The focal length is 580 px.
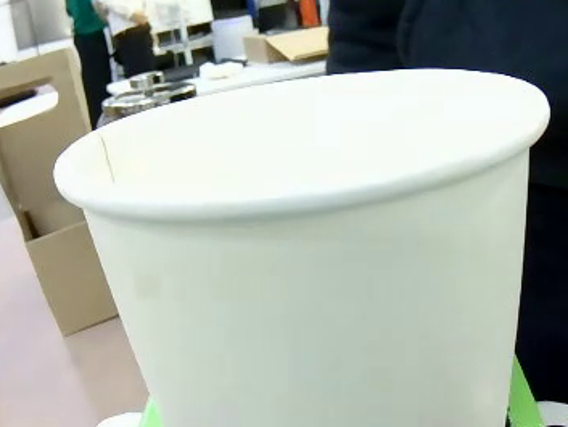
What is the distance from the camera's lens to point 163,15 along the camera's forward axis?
15.225 ft

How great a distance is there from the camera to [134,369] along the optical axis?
418 mm

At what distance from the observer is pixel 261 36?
5.889 feet

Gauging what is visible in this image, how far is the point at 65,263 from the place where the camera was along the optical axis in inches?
17.98

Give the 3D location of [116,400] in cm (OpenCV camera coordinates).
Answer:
(-11.8, 13.0, 38.5)

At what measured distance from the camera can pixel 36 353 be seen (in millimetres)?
452

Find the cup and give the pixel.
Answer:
(316, 295)

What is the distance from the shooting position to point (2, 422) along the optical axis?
1.222ft

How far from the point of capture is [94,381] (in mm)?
409

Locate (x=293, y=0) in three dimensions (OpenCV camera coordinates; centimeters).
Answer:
(7.9, -204.4, 540.8)

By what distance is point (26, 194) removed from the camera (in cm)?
48.7
